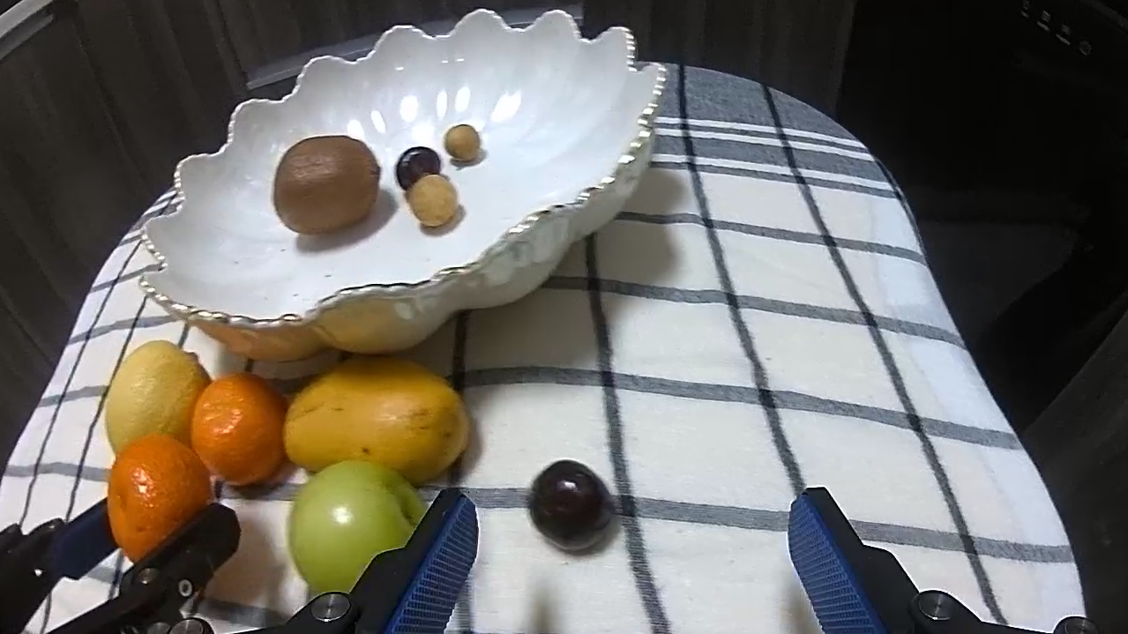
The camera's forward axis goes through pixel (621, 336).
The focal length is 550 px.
Taking the camera as the origin, where is the green apple? Express it as x, y, z in meters along x right, y up, z backward. (-0.077, -0.045, -0.135)
With axes x right, y up, z backward, give the vector in meters that goes from the camera to the brown kiwi. (-0.155, 0.089, -0.235)
What translation vector, in meters, points from the camera to the dark cherry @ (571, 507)? Axes: x right, y up, z backward. (-0.018, -0.047, -0.159)
